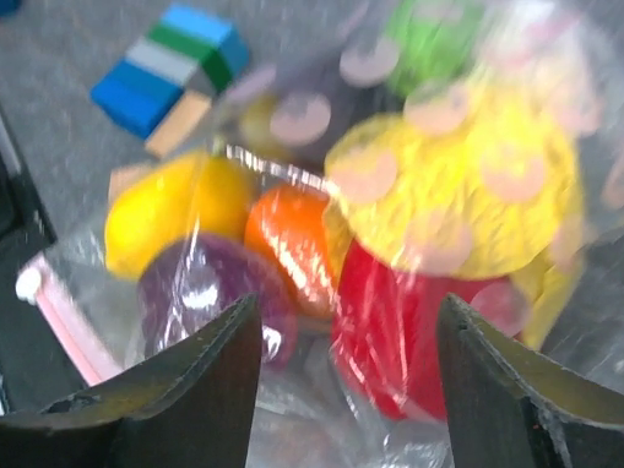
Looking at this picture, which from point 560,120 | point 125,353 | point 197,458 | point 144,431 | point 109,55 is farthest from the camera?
point 109,55

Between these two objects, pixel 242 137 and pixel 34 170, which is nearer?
pixel 242 137

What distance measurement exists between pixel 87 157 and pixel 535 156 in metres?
0.33

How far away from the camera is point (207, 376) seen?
0.09 metres

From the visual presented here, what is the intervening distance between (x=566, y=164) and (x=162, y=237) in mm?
183

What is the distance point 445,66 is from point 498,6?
0.07 m

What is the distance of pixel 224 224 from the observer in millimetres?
266

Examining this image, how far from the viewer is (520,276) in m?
0.20

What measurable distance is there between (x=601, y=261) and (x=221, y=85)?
0.28 meters

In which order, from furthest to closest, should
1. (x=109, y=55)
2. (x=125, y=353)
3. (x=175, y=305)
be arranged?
(x=109, y=55)
(x=125, y=353)
(x=175, y=305)

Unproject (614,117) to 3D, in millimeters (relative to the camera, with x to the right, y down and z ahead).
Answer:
(125, -48, 209)

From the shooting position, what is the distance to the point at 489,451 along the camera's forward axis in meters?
0.09

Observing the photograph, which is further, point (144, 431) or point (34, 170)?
point (34, 170)

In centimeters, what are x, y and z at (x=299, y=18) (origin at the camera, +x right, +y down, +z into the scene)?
(-0.9, -16.6, 41.4)

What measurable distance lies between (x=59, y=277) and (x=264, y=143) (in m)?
0.14

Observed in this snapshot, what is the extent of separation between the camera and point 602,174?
0.20 m

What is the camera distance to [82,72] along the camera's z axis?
45.5 centimetres

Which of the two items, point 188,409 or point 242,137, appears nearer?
point 188,409

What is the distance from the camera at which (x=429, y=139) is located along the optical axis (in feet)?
0.67

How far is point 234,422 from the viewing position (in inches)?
4.53

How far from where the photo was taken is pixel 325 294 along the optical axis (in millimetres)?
236

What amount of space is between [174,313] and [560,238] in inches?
6.33

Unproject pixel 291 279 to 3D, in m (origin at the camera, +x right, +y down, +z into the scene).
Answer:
(-0.009, 0.021, 0.241)
